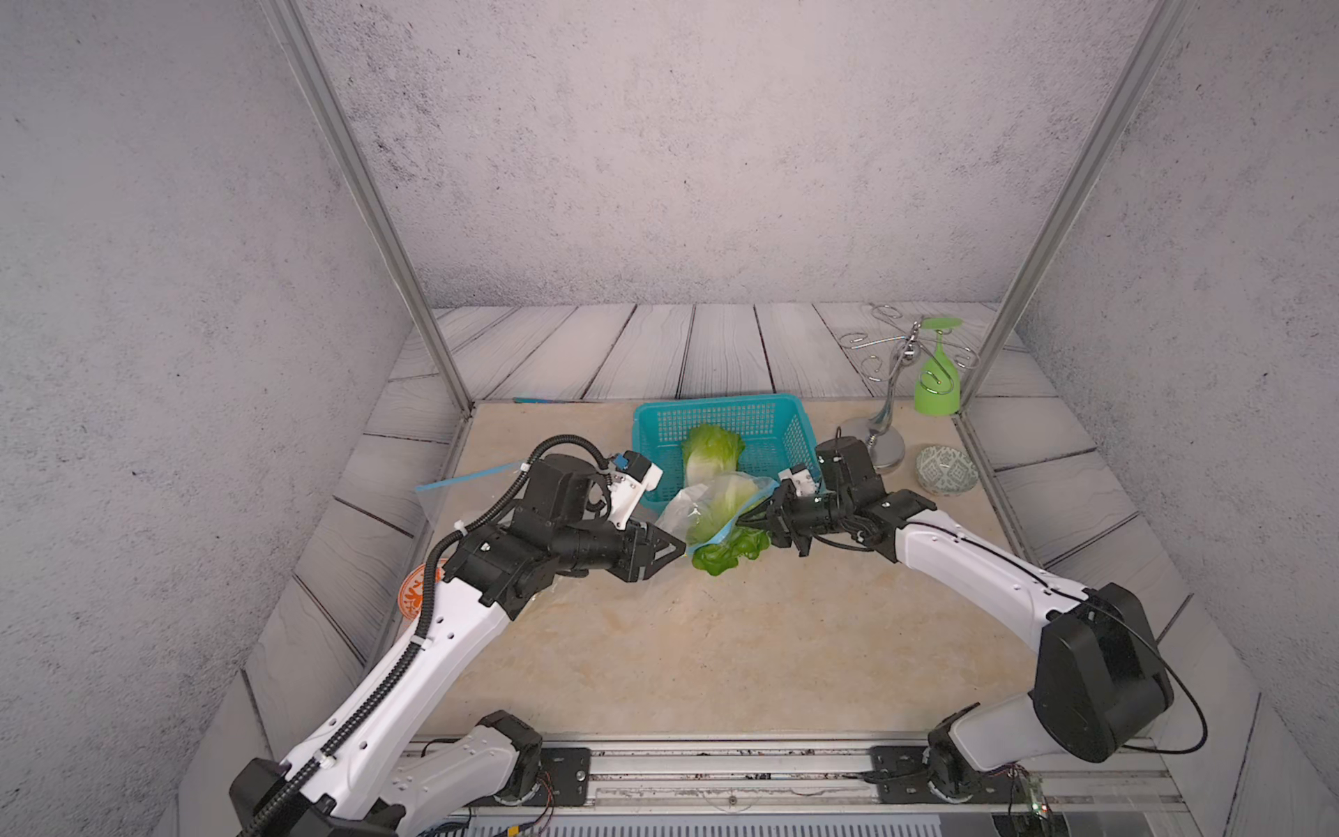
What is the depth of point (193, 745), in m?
0.586
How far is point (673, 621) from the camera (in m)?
0.904
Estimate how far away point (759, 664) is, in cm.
85.2
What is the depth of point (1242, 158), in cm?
63.4
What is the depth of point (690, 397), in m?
1.271
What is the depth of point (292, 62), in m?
0.738
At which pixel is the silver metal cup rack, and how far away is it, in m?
(896, 335), 0.932 m
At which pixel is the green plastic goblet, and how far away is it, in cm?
(939, 386), 86.8 cm
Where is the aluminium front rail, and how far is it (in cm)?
(665, 773), 76.0 cm
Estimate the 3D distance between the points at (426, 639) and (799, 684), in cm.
59.9
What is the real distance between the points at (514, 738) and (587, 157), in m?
0.863
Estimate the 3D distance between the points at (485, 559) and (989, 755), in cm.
59.7
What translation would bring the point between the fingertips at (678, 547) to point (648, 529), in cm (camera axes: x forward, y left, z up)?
-6.7, 3.5, 3.5
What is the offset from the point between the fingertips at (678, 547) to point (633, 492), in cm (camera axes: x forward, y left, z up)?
-5.9, 5.3, 7.9
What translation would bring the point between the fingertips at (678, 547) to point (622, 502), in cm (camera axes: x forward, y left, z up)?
-6.2, 6.6, 6.7
